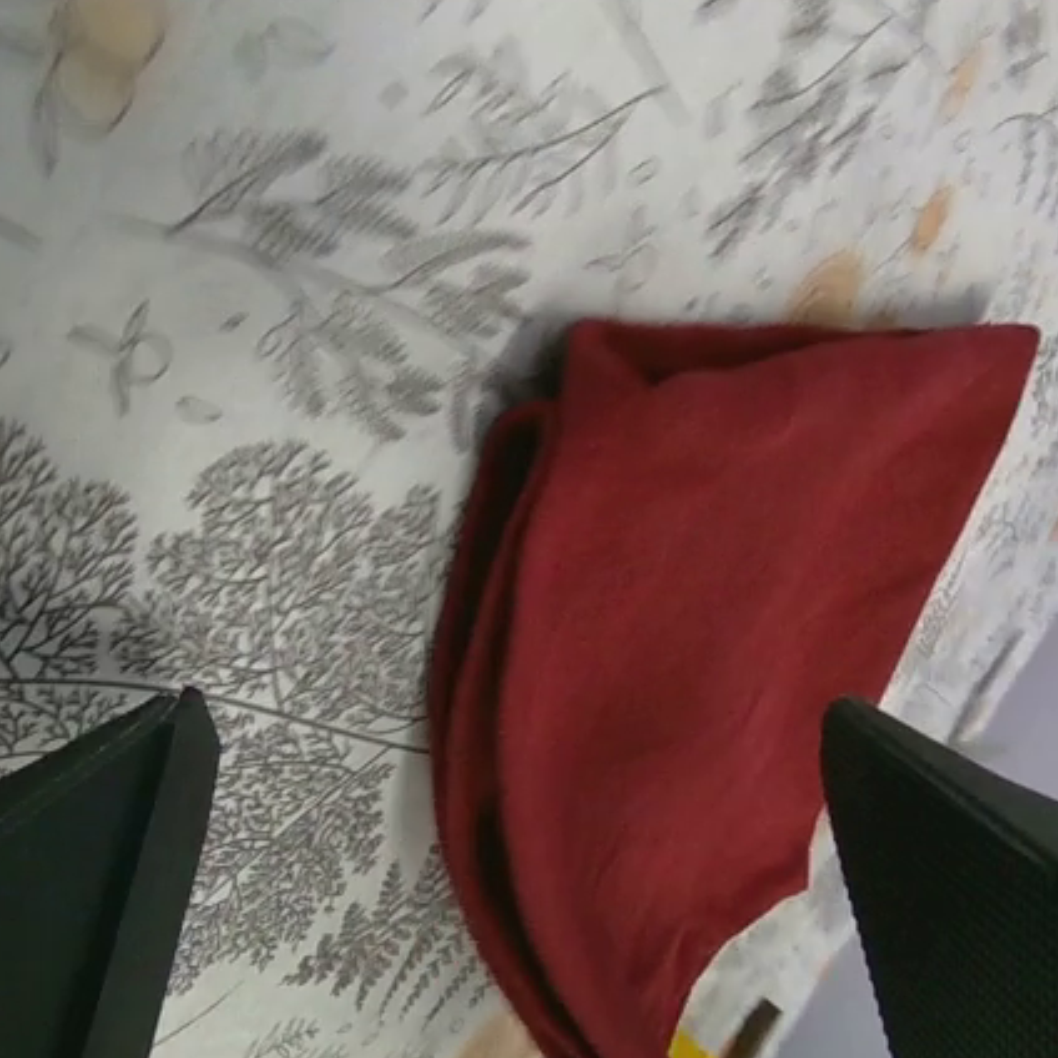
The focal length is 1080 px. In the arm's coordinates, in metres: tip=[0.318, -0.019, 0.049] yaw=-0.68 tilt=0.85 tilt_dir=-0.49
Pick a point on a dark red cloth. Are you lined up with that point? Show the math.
Dark red cloth: pixel (719, 500)
Where the gripper would land, going straight down: (325, 582)
Gap right in the picture ≈ 0.095 m
Gap up in the picture ≈ -0.031 m (measured in the arm's xy plane; from this camera angle, the point appears above the landing spot)
Picture right, in the arm's axes = (cos(yaw), sin(yaw)) = (cos(-0.68), sin(-0.68)) = (0.778, -0.629)
Picture up, in the arm's axes = (-sin(yaw), cos(yaw)) = (0.629, 0.778)
Move = gap right × picture right + gap up × picture up = 0.095 × (0.778, -0.629) + (-0.031) × (0.629, 0.778) = (0.054, -0.084) m
Target = tip + move = (0.318, -0.019) + (0.054, -0.084) = (0.372, -0.103) m
Length of the move = √(0.054² + (-0.084)²) = 0.100 m
Lined up (within 0.02 m)? 0.100 ≥ 0.02, so no
